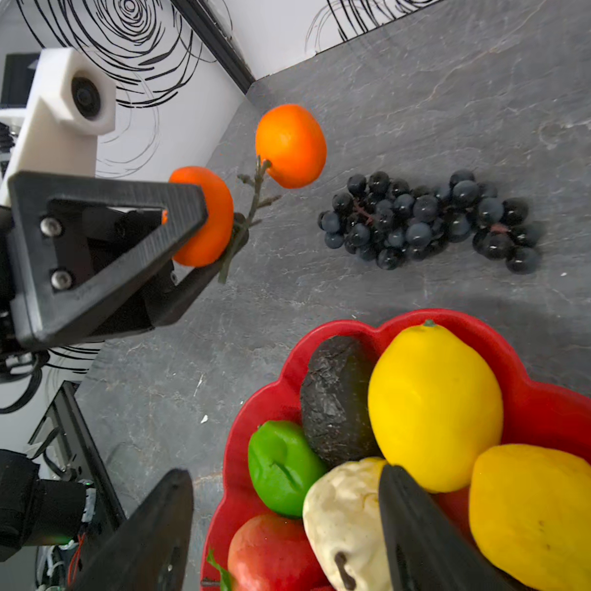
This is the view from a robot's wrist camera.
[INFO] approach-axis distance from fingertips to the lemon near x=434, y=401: 0.062 m
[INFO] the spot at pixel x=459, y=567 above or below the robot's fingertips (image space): below
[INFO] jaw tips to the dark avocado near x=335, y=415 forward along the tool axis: 0.090 m
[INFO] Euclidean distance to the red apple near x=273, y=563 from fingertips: 0.135 m
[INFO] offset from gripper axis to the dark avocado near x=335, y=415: right: 0.030 m; down: 0.067 m
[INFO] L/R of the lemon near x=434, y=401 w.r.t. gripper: right
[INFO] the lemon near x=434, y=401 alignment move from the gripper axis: right: 0.073 m; down: 0.029 m
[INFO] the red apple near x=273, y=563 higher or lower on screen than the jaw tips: lower
